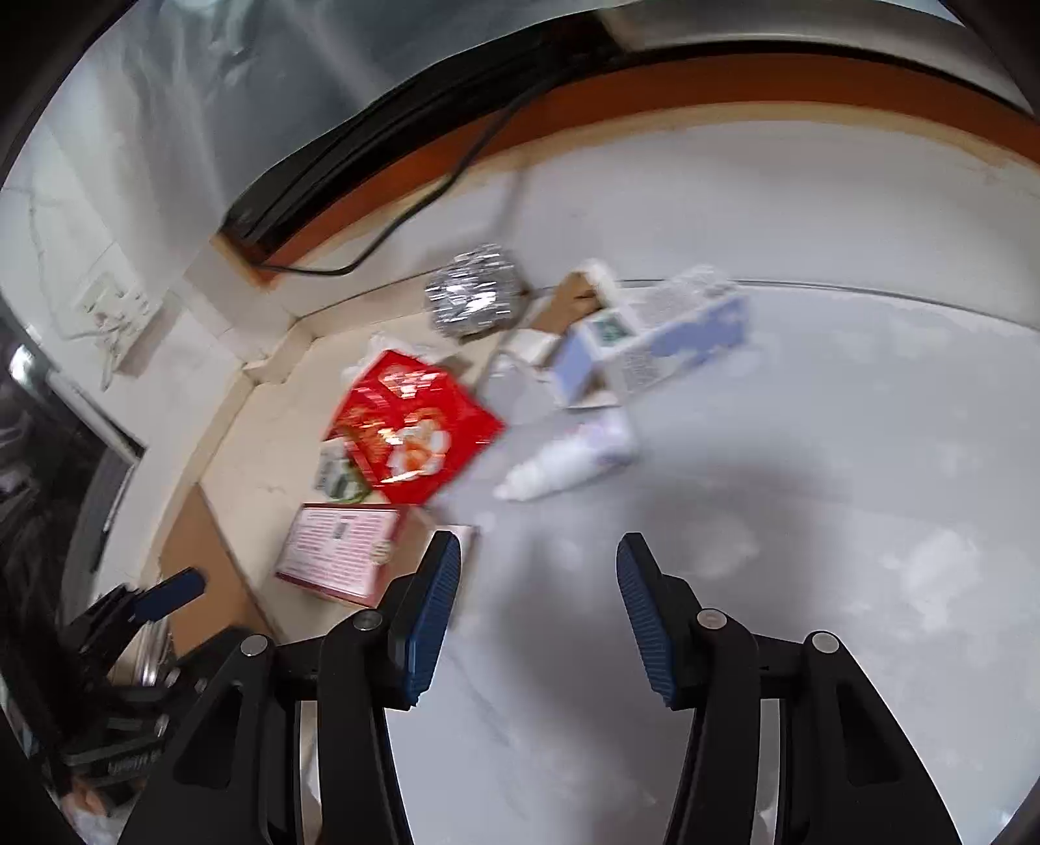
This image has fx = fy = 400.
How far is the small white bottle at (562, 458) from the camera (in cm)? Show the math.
Actual span ≈ 2.9 cm
Edge pixels: (552, 438), (576, 487)
Span in the image = √((576 − 552)² + (487 − 438)²) = 55 px
Distance = focal length × actual span / span in the image = 400 × 2.9 / 55 = 21.1 cm
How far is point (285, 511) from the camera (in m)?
0.329
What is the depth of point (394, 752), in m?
0.167
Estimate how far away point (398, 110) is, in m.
0.243
